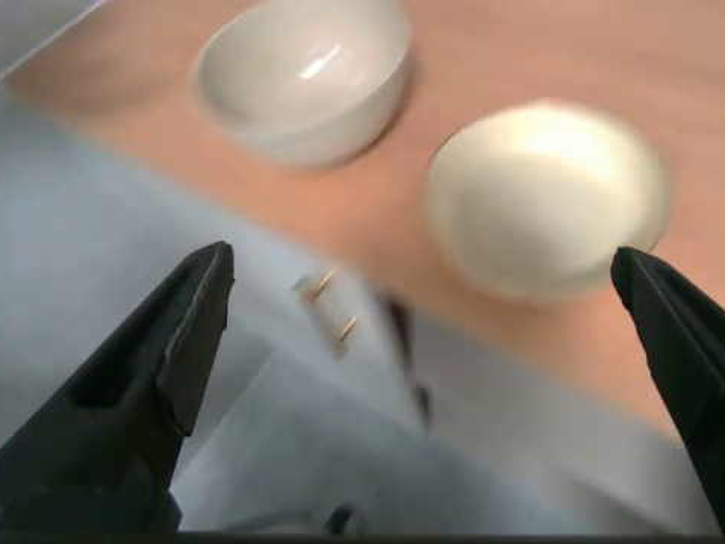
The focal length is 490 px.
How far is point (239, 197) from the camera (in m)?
0.337
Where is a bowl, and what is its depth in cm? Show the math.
Location: (548, 188)
Edge pixels: (433, 239), (660, 163)
Size in the image = √((660 − 433)² + (239 − 163)²) = 239 px
Physical size ≈ 13.8 cm
Distance from the camera = focal length × physical size ÷ size in the image = 490 × 13.8 ÷ 239 = 28.3 cm
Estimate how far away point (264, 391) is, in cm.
107.9
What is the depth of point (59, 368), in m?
0.691
